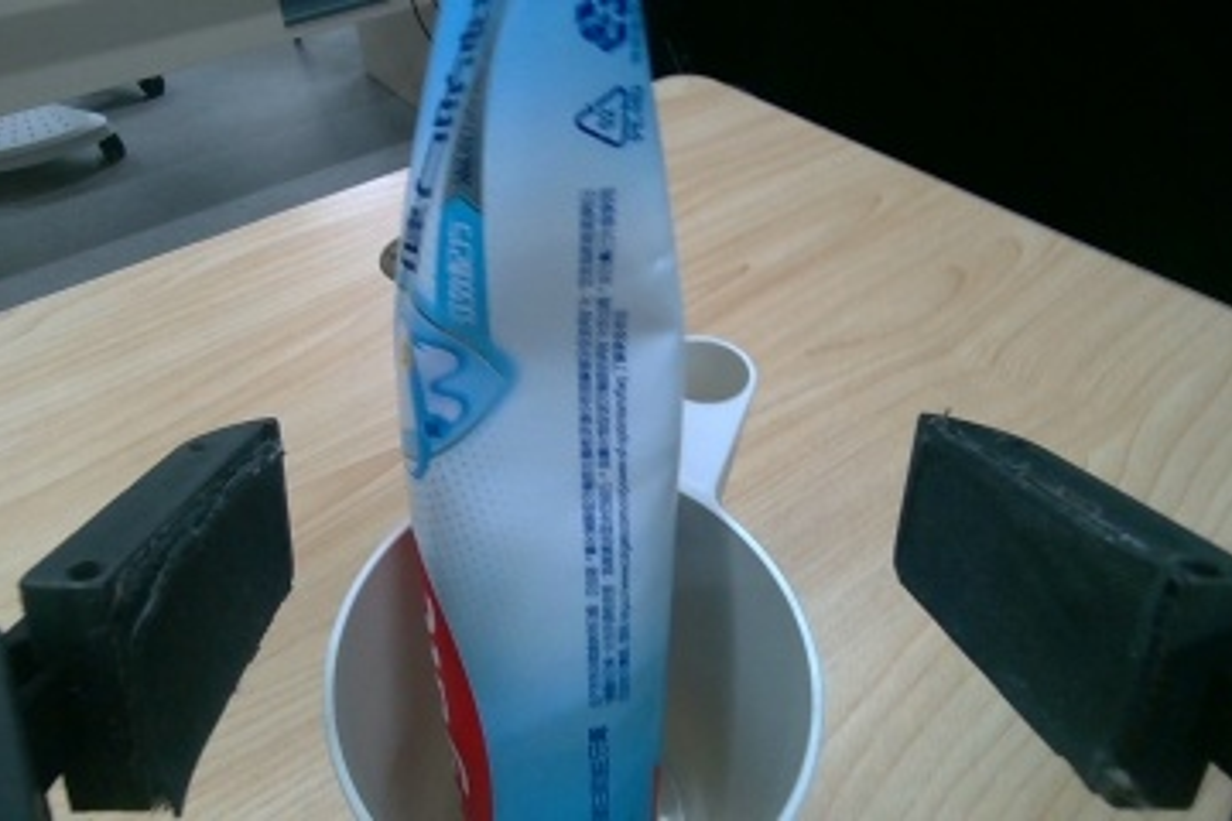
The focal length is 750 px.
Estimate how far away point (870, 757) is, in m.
0.19
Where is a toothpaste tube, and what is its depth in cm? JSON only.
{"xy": [539, 302], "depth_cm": 9.9}
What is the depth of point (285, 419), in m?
0.29
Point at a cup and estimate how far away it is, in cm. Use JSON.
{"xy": [744, 689], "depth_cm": 13.7}
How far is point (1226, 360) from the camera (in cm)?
28.6
